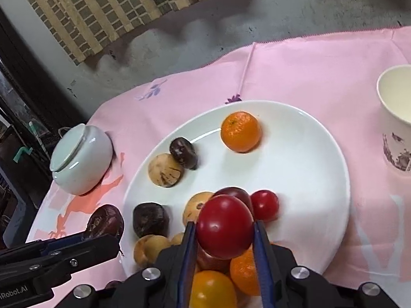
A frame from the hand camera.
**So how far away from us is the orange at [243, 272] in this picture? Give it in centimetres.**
16.5 cm

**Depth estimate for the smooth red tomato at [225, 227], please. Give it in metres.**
0.109 m

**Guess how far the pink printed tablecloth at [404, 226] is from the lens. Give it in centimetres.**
15.8 cm

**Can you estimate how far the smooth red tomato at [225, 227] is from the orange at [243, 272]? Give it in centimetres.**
7.6 cm

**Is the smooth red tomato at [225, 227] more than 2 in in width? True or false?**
false

